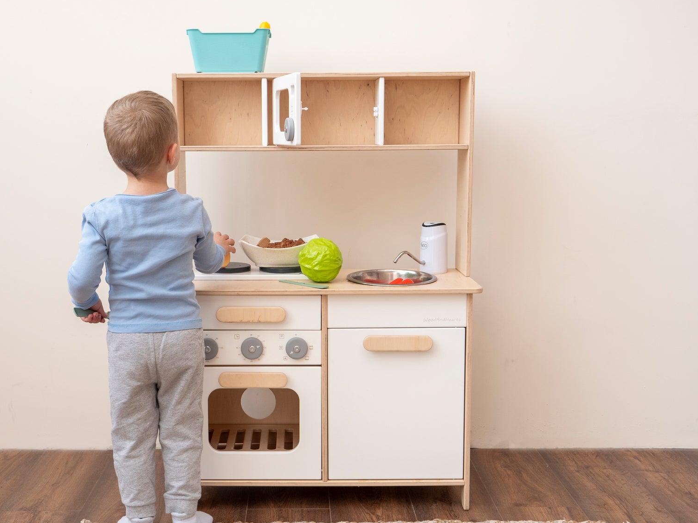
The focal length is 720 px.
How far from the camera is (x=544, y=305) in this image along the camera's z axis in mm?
2675

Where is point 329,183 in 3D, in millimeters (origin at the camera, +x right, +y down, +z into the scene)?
(-71, -276, 2591)

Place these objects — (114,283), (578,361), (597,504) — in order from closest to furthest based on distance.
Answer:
(114,283), (597,504), (578,361)

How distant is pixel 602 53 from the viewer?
101 inches

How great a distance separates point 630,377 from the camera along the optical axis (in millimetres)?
2721

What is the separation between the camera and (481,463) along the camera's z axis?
8.42 ft

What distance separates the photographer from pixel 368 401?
2.15 m

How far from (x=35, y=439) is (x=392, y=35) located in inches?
76.9

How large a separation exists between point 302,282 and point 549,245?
0.99 m

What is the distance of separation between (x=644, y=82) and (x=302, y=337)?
152cm

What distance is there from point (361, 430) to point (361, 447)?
52mm

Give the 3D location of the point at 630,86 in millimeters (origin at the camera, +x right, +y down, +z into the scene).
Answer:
(979, -609, 2597)

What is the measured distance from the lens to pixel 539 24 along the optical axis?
100 inches

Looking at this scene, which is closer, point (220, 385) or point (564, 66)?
point (220, 385)

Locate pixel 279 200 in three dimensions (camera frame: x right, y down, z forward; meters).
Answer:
(-0.25, -0.22, 2.59)

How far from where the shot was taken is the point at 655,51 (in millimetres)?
2587

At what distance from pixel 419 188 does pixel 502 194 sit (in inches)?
11.7

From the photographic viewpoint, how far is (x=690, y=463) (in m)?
2.60

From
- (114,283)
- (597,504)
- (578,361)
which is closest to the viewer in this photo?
(114,283)

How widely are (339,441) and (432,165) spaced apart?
1.03 meters

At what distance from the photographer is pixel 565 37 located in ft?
8.41

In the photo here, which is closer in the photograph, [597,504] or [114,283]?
[114,283]

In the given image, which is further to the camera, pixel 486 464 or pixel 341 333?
pixel 486 464
